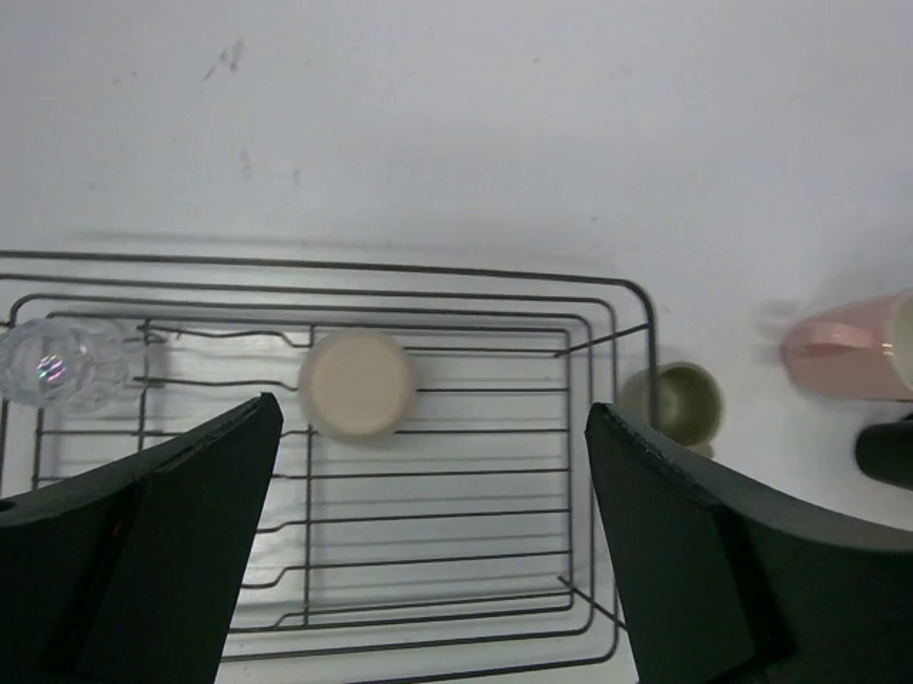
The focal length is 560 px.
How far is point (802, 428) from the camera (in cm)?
48.8
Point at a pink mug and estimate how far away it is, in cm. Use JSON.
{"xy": [849, 346], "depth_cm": 40.0}
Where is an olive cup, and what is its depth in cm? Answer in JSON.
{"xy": [682, 402], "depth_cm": 44.8}
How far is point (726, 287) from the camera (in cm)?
48.7
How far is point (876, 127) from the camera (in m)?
0.536
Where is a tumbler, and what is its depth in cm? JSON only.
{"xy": [357, 385], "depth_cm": 29.0}
